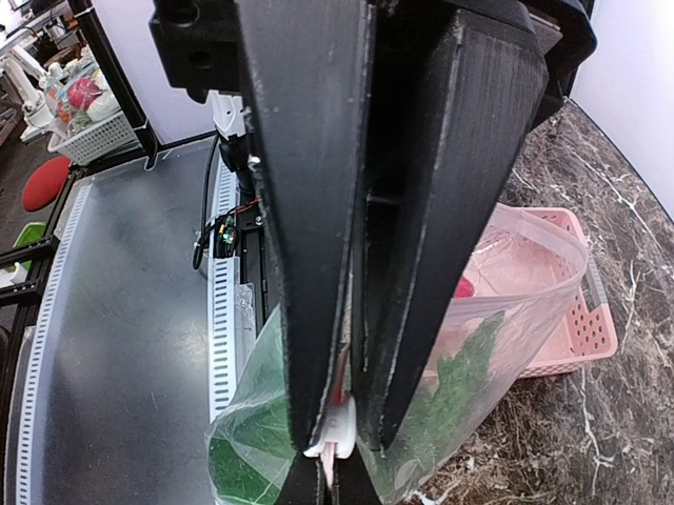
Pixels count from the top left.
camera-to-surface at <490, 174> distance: 0.05 m
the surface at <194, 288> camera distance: 0.51 m
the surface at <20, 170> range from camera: 2.30 m
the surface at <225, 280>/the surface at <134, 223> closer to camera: The surface at <225, 280>
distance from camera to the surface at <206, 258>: 0.54 m
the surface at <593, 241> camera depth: 0.47 m
